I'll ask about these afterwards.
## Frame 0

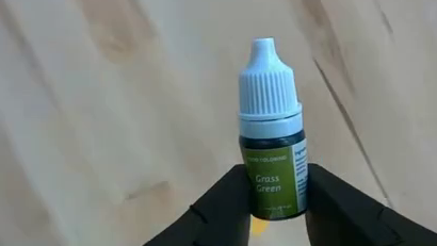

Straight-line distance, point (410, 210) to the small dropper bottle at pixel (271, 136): 0.196 m.
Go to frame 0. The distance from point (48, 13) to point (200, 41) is 0.112 m.
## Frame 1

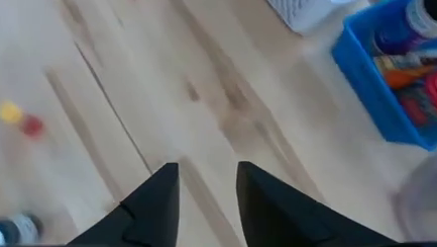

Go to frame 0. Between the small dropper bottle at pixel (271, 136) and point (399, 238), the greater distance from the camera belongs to the small dropper bottle at pixel (271, 136).
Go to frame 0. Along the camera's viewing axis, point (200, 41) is 0.246 m out.
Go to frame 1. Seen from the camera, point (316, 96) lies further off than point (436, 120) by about 0.057 m.
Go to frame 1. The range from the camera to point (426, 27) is 0.330 m.
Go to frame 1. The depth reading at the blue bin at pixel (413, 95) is 0.338 m.
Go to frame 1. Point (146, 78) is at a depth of 0.351 m.
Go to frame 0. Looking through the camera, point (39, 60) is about 0.262 m away.
